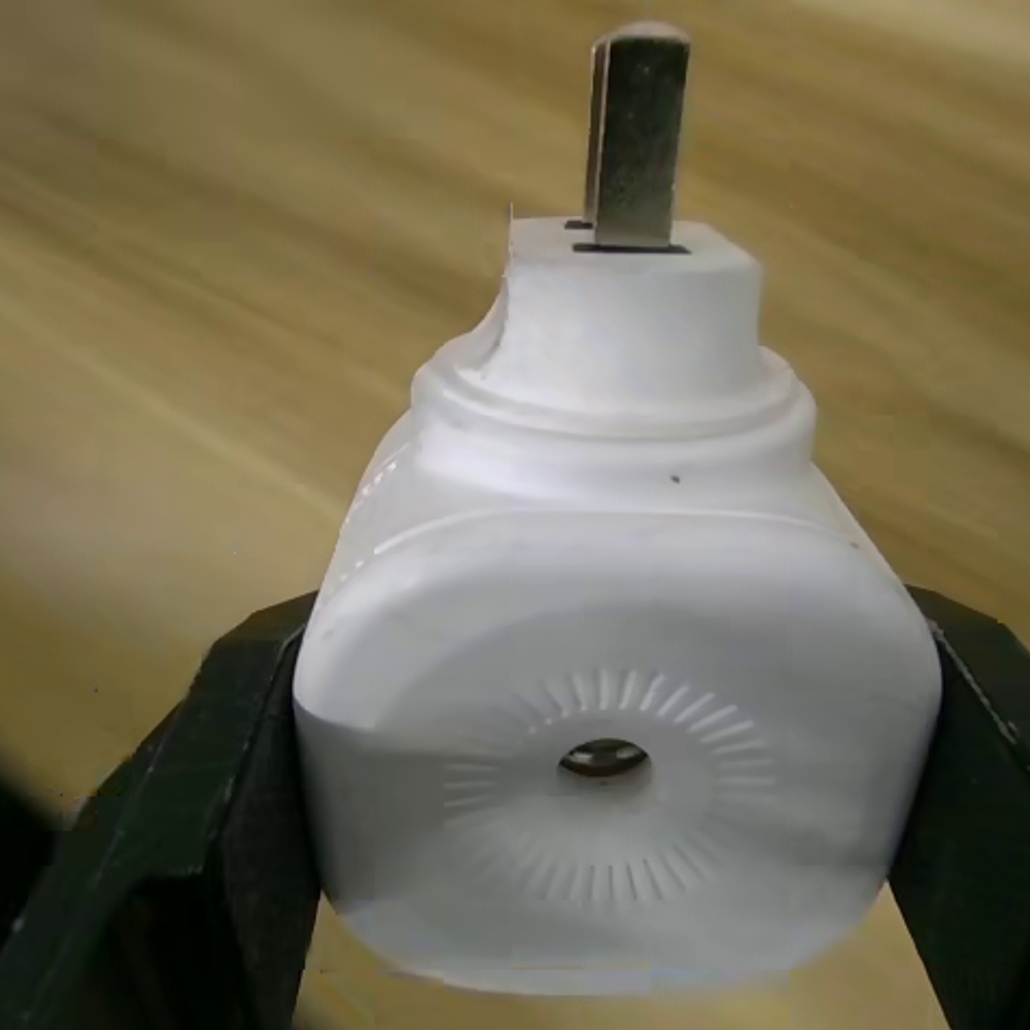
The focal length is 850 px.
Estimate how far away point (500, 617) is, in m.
0.066
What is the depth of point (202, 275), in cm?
19.1
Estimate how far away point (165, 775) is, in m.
0.062
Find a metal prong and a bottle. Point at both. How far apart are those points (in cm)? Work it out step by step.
Metal prong: at (639, 59), depth ≈ 6.7 cm
Bottle: at (622, 676), depth ≈ 6.9 cm
Offset across the image ≈ 5.0 cm
Depth offset = 6.9 - 6.7 = 0.2 cm
Total distance = √(offset across the image² + depth offset²) = √(5.0² + 0.2²) = 5.0 cm
